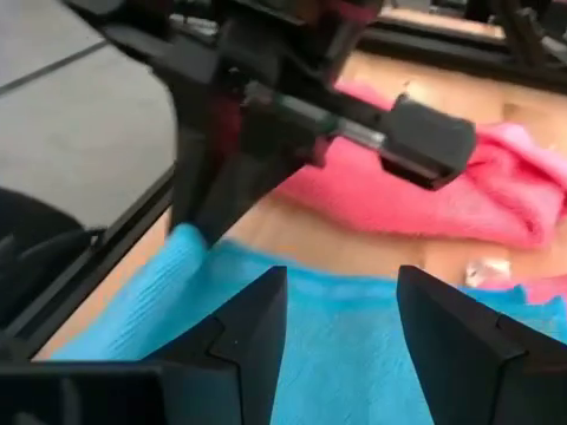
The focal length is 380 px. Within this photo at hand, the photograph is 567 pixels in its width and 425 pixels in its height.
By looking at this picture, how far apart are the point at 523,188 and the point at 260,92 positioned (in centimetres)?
16.8

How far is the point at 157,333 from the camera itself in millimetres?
151

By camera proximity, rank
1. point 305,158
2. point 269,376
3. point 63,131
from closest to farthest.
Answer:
point 269,376 → point 305,158 → point 63,131

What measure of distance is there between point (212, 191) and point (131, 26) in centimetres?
8.0

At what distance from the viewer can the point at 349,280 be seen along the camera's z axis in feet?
0.63

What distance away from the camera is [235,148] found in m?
0.17

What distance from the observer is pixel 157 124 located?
1.68 metres

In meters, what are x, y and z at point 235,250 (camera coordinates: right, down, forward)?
(-0.024, 0.020, 0.200)

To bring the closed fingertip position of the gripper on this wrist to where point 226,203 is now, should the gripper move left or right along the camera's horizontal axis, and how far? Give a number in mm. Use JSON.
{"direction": "left", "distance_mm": 44}

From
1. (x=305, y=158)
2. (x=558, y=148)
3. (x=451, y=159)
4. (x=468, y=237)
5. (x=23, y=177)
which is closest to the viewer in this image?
(x=451, y=159)

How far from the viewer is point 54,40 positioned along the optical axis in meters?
2.21

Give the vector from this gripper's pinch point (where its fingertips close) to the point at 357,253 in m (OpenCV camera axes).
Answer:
(0.022, 0.003, 0.102)

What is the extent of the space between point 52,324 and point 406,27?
0.42 m

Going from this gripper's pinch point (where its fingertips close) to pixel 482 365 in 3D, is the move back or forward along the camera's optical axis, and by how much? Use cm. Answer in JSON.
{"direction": "back", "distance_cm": 4.5}

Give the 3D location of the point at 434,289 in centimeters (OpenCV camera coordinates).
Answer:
(3.5, 1.8, 8.5)

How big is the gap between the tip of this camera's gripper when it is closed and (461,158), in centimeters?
6.5

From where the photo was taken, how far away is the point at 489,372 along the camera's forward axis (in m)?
0.06

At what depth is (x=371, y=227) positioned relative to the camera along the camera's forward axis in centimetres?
21.6

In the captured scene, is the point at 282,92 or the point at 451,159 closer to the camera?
the point at 451,159

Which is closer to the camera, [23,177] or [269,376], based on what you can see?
[269,376]

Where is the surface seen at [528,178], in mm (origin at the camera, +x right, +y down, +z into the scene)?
(148, -20, 220)

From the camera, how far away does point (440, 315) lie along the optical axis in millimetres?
78

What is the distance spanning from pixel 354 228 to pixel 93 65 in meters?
2.22

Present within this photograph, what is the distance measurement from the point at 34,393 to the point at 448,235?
0.700 ft

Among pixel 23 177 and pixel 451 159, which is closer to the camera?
pixel 451 159

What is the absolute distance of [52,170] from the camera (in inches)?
56.54

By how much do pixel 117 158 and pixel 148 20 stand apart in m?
1.45
